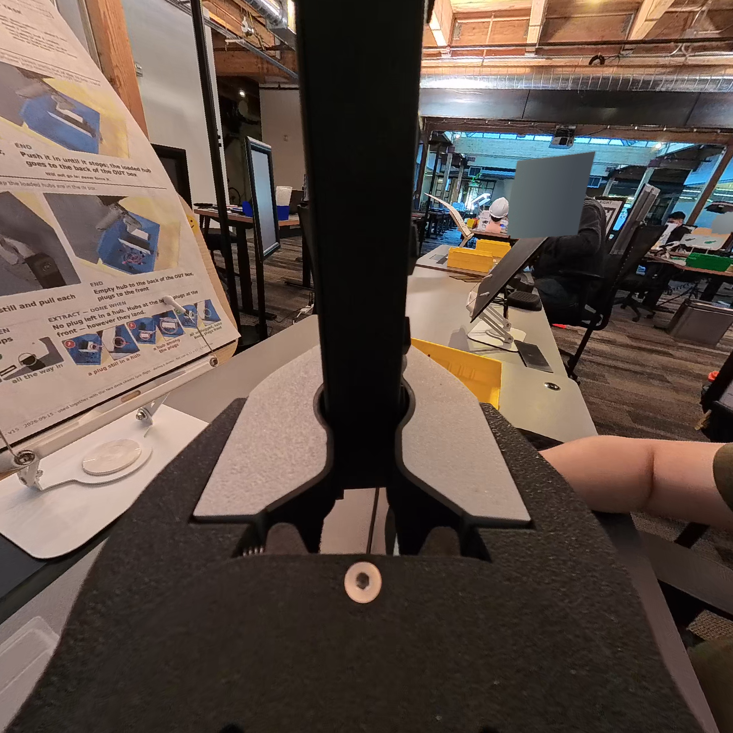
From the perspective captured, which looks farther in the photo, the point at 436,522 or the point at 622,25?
the point at 622,25

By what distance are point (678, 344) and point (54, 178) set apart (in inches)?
186.99

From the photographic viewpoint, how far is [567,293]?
2012mm

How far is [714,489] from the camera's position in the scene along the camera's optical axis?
0.34 meters

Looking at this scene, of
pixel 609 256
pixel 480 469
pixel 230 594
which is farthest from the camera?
pixel 609 256

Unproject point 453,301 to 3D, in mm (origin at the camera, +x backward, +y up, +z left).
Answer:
(-1390, 294, -392)

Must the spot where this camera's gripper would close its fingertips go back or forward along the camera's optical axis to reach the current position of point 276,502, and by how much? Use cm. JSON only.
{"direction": "back", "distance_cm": 7.9}

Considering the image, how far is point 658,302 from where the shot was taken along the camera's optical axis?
464.0cm

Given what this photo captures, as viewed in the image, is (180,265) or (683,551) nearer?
(180,265)

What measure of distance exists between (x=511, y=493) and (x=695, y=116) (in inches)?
283.79

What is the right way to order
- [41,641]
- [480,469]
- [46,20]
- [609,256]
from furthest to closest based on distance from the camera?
[609,256] → [46,20] → [41,641] → [480,469]

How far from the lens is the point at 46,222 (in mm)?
276

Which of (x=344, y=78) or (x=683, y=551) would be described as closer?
(x=344, y=78)

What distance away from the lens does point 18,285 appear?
25.8cm

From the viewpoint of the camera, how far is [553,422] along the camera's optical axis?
605 mm

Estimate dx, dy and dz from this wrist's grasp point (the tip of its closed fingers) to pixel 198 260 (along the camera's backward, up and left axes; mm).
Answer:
(-264, 132, 222)

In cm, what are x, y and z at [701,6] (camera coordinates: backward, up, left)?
(-360.3, 421.6, -392.0)

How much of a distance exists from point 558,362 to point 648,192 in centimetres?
115.1

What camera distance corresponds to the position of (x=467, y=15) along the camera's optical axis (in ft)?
14.83

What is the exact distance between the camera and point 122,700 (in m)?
0.04

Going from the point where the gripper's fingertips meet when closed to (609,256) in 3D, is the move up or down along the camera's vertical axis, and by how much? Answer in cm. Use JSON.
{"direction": "up", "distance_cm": 60.5}

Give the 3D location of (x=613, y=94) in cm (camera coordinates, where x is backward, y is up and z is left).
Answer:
(-449.2, 397.9, -361.0)

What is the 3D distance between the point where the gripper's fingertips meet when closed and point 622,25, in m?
6.89

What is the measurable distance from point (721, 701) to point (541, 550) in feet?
1.68

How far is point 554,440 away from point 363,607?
22.97 inches

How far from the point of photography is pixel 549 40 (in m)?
4.38

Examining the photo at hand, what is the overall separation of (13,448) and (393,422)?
329 millimetres
